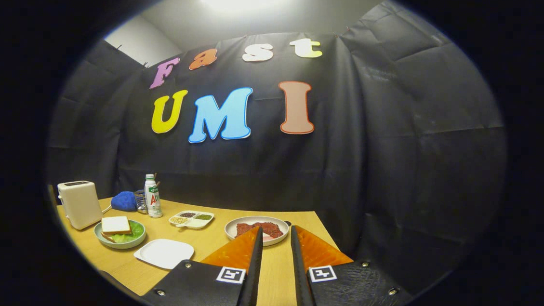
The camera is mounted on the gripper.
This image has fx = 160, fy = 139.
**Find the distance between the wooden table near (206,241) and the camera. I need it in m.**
around 0.364 m

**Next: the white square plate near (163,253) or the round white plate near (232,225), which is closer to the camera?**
the white square plate

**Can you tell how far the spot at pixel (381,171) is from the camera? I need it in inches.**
around 21.6 in

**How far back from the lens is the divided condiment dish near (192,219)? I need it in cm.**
around 49.5 cm

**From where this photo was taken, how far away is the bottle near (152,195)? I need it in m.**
around 0.479 m

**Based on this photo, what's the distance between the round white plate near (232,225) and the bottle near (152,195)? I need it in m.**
around 0.361 m

